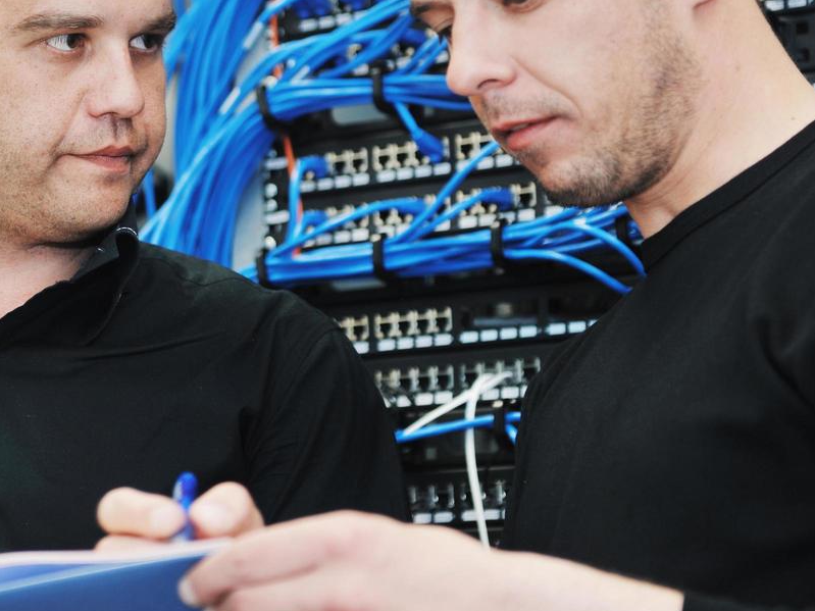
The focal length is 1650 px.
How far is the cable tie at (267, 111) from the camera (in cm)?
184.2
